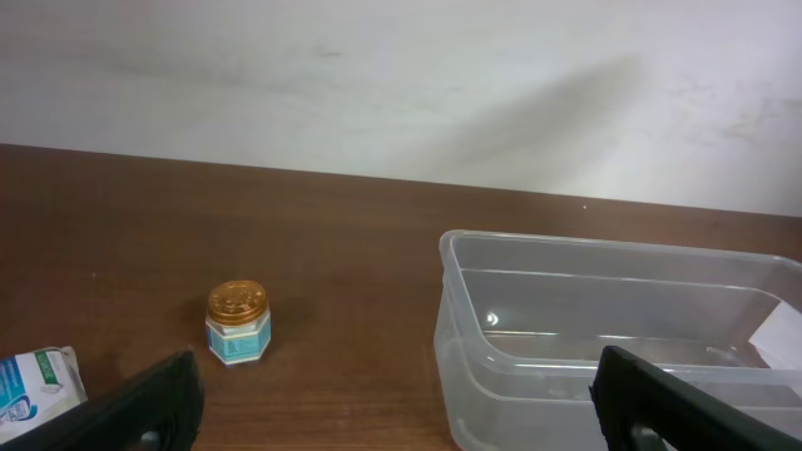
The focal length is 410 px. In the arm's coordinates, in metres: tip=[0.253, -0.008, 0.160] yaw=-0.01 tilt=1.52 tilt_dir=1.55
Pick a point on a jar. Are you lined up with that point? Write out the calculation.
Jar: at (238, 311)
Where the gripper would land, going straight down: below the picture
Offset right in the picture ~ -0.094 m
Offset up in the picture ~ 0.146 m
Picture right, in the arm's axes = (cos(yaw), sin(yaw)) = (cos(-0.01), sin(-0.01)) = (1.000, -0.010)
Picture up, in the arm's axes = (-sin(yaw), cos(yaw)) = (0.010, 1.000)
Move = offset right * picture right + offset up * picture up = -0.094 * (1.000, -0.010) + 0.146 * (0.010, 1.000) = (-0.093, 0.147) m
Target = tip + move = (0.253, -0.008) + (-0.093, 0.147) = (0.160, 0.139) m
Distance to move = sqrt((-0.093)**2 + 0.147**2) = 0.174 m
Lined up (within 0.02 m)? 0.174 >= 0.02, so no
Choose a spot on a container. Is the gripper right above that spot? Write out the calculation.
Container: at (549, 298)
Where the gripper would land, going straight down: below the picture
Offset right in the picture ~ 0.147 m
Offset up in the picture ~ 0.209 m
Picture right, in the arm's axes = (cos(yaw), sin(yaw)) = (cos(-0.01), sin(-0.01)) = (1.000, -0.010)
Picture up, in the arm's axes = (-sin(yaw), cos(yaw)) = (0.010, 1.000)
Move = offset right * picture right + offset up * picture up = 0.147 * (1.000, -0.010) + 0.209 * (0.010, 1.000) = (0.149, 0.208) m
Target = tip + move = (0.253, -0.008) + (0.149, 0.208) = (0.402, 0.200) m
Distance to move = sqrt(0.149**2 + 0.208**2) = 0.256 m
Lined up (within 0.02 m)? 0.256 >= 0.02, so no
